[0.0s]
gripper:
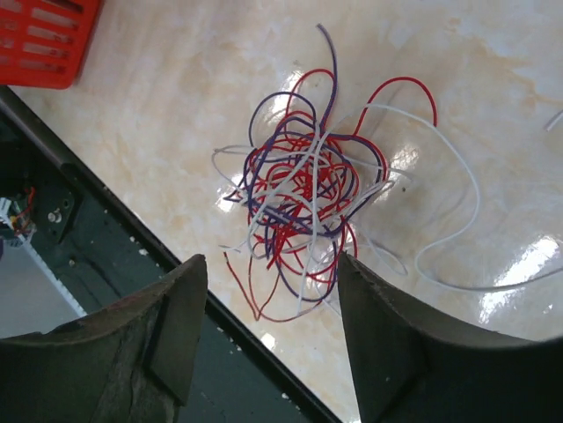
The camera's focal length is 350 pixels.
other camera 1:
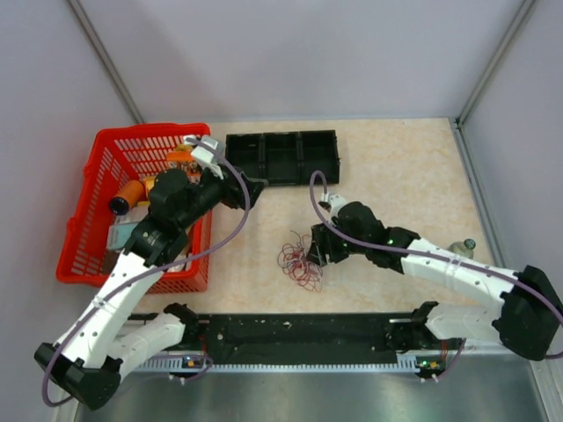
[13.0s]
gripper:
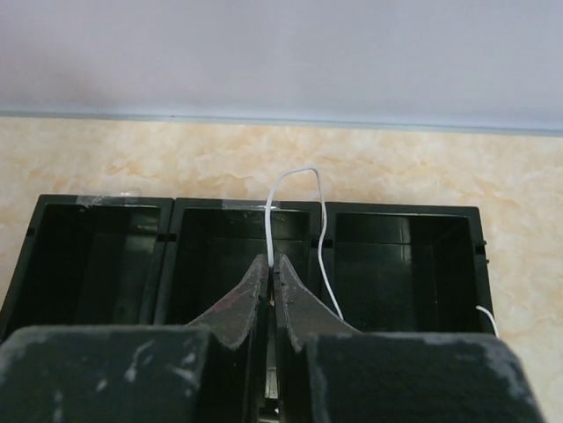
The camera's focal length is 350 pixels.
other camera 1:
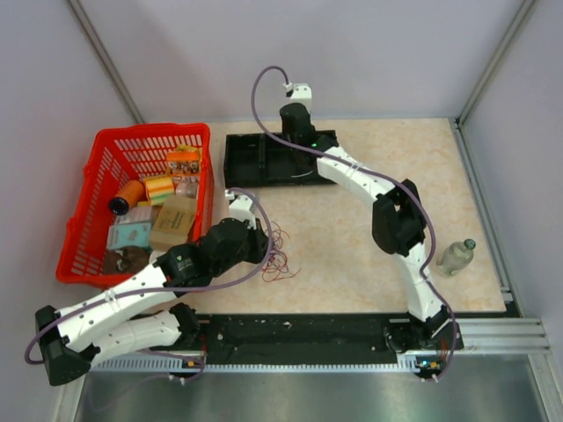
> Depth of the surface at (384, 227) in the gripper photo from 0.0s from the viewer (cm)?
23.6 centimeters
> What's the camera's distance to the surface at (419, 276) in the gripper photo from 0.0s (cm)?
22.9 centimeters
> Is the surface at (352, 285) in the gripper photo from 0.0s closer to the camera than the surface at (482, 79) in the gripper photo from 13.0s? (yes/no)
Yes
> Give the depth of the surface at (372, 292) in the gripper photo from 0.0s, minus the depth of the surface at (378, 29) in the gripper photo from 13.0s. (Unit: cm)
-19.4 centimeters
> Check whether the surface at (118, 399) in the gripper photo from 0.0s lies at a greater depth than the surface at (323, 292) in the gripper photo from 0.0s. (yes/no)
No
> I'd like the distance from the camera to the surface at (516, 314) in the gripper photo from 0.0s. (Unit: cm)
20.7 centimeters
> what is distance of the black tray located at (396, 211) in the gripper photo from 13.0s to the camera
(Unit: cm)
26.8 centimeters
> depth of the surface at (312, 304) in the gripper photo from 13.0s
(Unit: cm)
9.1 centimeters
